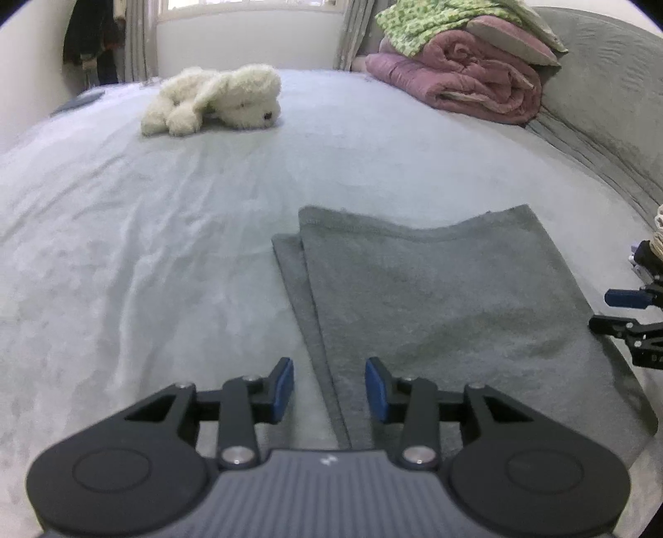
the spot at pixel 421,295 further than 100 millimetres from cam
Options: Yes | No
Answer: Yes
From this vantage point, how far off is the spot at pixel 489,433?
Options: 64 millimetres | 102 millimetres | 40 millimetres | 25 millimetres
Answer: 64 millimetres
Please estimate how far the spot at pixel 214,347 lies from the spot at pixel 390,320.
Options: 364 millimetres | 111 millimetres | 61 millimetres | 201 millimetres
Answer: 111 millimetres
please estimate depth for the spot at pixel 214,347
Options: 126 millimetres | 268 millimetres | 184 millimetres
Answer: 184 millimetres
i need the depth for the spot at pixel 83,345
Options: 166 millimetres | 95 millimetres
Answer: 166 millimetres
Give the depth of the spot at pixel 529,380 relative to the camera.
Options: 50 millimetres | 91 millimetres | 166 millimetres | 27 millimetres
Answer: 166 millimetres
